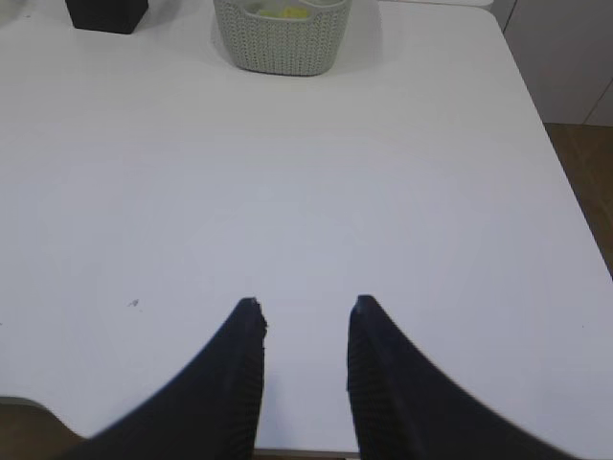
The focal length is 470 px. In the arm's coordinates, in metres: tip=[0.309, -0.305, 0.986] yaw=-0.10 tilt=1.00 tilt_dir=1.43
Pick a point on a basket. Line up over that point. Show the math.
Basket: at (283, 43)
Where the gripper would land: (277, 434)
Offset right in the picture: about 0.000 m
Offset up in the picture: about 0.385 m
Picture right, in the arm's axes = (cos(yaw), sin(yaw)) = (cos(-0.10), sin(-0.10)) = (0.995, -0.100)
Picture up, in the arm's axes = (-sin(yaw), cos(yaw)) = (0.100, 0.995)
Move = offset right * picture right + offset up * picture up = 0.000 * (0.995, -0.100) + 0.385 * (0.100, 0.995) = (0.039, 0.383) m
New position = tip + move = (0.309, -0.305) + (0.039, 0.383) = (0.348, 0.078) m
Length of the move = sqrt(0.039^2 + 0.383^2) = 0.385 m
Lined up to begin with (within 0.02 m)? 0.385 >= 0.02, so no
